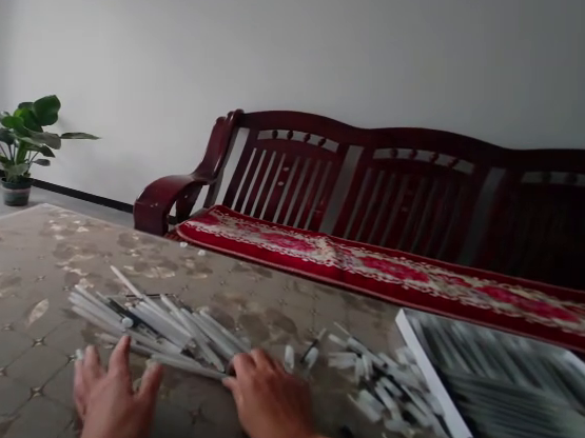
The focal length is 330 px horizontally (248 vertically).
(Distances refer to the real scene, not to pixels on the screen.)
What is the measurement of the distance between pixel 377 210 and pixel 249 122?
746 millimetres

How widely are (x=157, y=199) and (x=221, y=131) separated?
636 millimetres

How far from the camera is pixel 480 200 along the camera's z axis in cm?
157.7

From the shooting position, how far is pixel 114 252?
66.5cm

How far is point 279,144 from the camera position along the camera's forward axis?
1502mm

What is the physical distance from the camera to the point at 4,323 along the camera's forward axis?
0.415 metres

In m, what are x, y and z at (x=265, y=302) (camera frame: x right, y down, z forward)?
(-0.056, 0.197, 0.660)

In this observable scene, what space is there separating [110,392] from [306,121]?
4.633ft

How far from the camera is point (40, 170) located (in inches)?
58.60

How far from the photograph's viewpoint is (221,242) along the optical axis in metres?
1.090

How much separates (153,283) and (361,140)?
47.75 inches

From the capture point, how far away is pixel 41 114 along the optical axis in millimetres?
1388

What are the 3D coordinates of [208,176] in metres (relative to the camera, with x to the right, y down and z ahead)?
(-0.380, -0.253, 1.495)

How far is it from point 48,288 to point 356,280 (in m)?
0.830

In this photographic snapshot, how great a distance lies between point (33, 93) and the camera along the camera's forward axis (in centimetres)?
143.9

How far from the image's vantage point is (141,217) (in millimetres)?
1039

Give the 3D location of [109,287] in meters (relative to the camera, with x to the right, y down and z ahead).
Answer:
(-0.316, 0.165, 0.556)
